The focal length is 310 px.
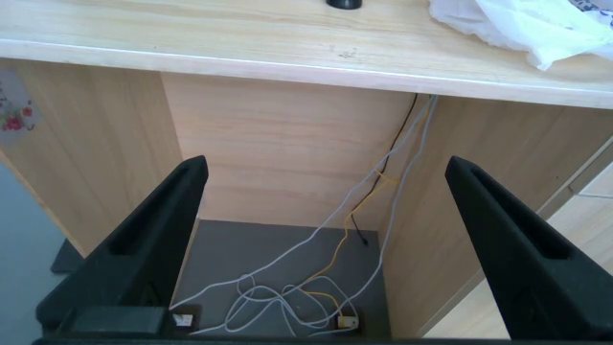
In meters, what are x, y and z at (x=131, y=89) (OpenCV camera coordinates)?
(-0.393, -0.202, 0.725)

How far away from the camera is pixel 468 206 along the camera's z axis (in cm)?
12.0

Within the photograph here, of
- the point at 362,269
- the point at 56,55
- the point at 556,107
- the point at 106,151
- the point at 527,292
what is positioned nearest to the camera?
the point at 527,292

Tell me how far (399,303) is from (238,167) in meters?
0.689

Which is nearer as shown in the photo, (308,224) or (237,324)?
(237,324)

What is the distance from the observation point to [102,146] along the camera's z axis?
0.636 m

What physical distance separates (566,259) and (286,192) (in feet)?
3.604

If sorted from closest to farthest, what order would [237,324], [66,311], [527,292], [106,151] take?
[66,311], [527,292], [106,151], [237,324]

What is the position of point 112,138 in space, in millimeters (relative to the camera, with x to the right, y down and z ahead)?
(-400, -83, 664)

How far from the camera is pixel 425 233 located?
0.867 meters

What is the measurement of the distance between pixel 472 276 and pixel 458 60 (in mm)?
480

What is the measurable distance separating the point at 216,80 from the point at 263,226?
2.101 feet

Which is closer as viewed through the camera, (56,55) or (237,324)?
(56,55)

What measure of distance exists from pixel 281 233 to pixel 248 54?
104.8 centimetres

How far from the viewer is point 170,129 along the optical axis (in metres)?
0.947

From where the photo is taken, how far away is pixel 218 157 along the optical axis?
1.057 meters

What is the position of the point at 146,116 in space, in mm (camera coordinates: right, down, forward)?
(-397, -155, 797)

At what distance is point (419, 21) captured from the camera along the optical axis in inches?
16.36

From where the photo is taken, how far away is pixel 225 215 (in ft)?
4.214

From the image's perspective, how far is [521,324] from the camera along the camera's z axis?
89 millimetres

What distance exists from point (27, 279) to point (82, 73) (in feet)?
2.812

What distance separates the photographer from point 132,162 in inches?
29.44

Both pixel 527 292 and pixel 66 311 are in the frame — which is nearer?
pixel 66 311
